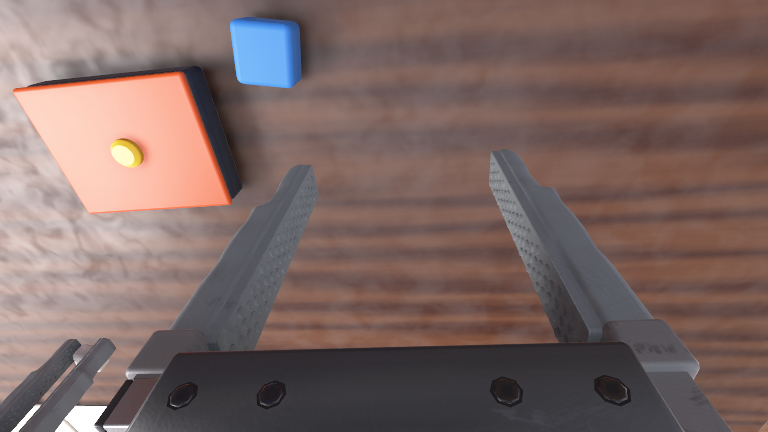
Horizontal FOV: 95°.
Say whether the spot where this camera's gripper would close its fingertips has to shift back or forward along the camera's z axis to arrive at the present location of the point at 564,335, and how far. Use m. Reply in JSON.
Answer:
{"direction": "back", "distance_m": 0.080}

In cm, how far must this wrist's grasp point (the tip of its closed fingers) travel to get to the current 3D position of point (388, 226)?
25.2

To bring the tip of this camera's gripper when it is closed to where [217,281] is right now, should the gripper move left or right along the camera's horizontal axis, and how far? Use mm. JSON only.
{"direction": "left", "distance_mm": 54}

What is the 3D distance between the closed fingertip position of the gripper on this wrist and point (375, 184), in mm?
222

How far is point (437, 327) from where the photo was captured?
1.654ft

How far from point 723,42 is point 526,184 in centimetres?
32.2

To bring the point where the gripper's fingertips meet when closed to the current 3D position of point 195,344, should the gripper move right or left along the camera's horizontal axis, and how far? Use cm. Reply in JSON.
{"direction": "left", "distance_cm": 4.9}

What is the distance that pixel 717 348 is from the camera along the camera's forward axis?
1.640 ft

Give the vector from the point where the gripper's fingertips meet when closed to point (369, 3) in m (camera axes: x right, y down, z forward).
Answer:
(-0.020, -0.158, 0.131)

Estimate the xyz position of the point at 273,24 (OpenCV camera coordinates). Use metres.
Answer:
(-0.087, -0.151, 0.281)

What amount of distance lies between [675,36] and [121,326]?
0.752 m

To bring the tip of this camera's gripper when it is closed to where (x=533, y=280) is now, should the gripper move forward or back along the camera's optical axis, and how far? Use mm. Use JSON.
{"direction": "back", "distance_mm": 58}

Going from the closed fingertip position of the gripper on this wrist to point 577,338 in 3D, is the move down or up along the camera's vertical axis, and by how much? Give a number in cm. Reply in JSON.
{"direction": "down", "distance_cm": 4.7}

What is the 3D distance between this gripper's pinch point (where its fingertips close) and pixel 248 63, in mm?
205

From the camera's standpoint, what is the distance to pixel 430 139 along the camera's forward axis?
358 millimetres

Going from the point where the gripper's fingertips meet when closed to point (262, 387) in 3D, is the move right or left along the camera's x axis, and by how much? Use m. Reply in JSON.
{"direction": "left", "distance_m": 0.028}

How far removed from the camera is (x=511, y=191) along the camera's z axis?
128mm

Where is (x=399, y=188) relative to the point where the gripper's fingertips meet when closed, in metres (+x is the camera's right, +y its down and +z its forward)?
(0.009, -0.010, 0.223)

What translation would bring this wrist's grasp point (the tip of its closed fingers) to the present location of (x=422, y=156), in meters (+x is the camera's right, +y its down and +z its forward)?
(0.032, -0.042, 0.201)

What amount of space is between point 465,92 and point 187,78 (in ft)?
0.812
